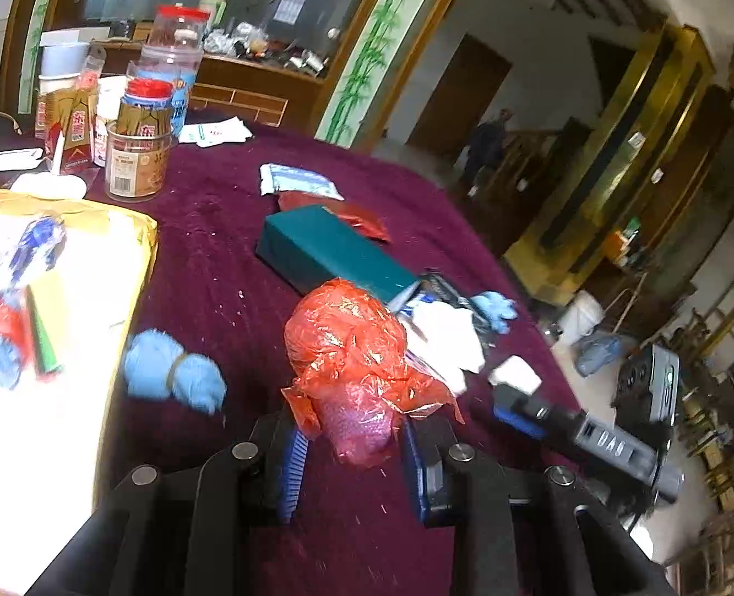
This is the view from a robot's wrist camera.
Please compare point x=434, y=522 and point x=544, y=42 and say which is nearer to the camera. point x=434, y=522
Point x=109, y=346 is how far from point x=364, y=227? 34.8 cm
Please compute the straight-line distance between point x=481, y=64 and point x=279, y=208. 489.2 cm
